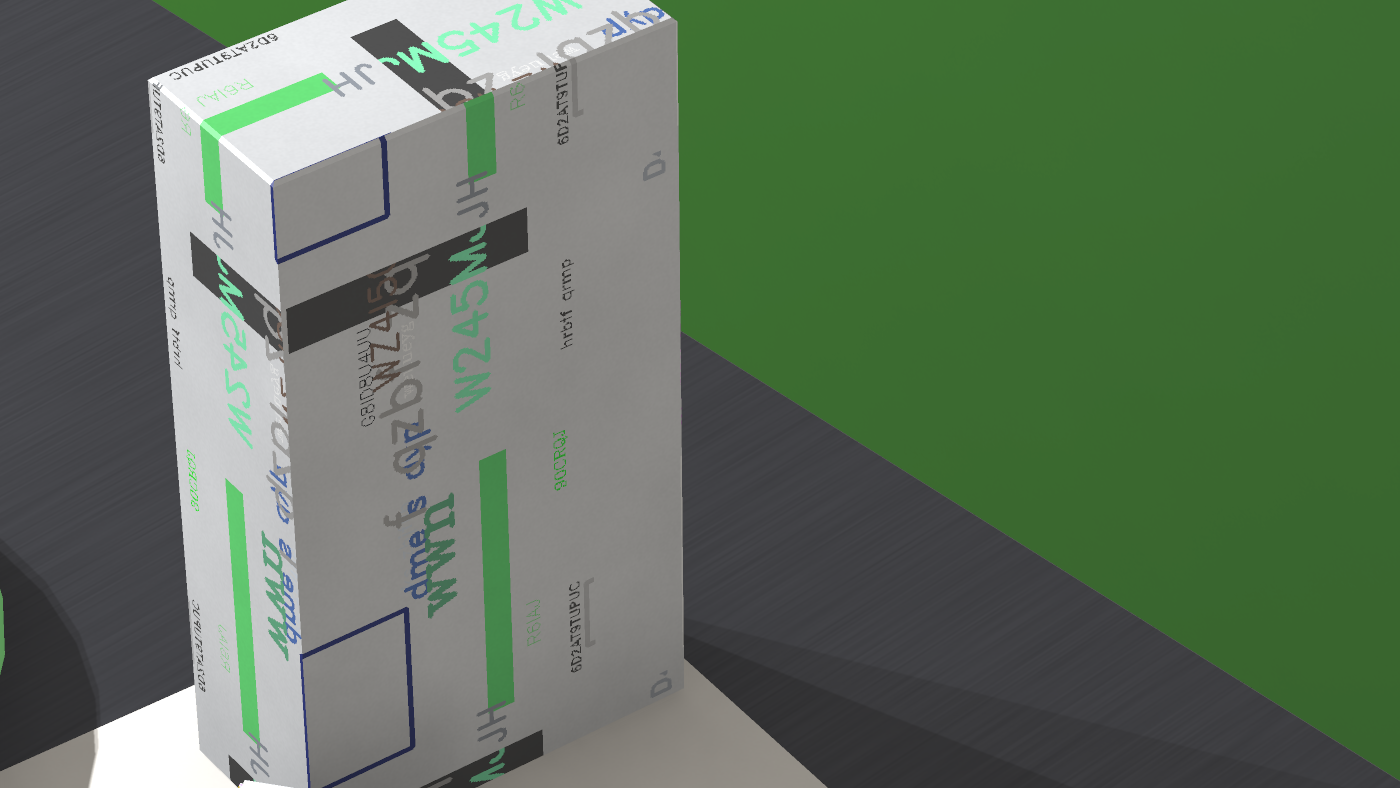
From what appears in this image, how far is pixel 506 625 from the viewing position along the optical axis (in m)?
1.170

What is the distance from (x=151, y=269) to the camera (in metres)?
1.336

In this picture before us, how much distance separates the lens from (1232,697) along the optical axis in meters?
1.213

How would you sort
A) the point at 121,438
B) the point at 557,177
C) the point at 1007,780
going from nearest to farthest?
the point at 557,177 < the point at 1007,780 < the point at 121,438

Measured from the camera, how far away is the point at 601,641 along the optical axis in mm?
1190

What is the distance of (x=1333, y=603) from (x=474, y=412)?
0.298 metres

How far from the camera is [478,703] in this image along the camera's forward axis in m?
1.176

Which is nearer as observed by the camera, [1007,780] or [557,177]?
[557,177]

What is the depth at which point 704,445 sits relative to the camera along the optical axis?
4.206 ft

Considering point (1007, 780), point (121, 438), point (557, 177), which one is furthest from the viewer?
point (121, 438)

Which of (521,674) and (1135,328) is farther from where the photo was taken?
(1135,328)

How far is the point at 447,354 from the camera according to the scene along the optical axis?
1.119m

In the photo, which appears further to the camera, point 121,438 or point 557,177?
point 121,438

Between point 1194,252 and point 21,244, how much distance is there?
272 millimetres

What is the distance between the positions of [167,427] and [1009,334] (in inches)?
8.91

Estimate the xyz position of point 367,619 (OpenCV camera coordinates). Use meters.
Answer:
(-0.066, 0.045, 1.144)

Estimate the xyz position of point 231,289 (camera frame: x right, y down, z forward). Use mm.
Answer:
(-89, -20, 1101)

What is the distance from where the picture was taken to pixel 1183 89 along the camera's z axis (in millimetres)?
1314

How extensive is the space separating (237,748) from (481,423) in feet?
0.317

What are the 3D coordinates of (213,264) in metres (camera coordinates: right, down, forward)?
(-0.093, -0.025, 1.103)

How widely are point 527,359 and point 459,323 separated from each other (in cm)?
2.2

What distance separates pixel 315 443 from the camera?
3.640ft

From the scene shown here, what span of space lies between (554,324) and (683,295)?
367 mm
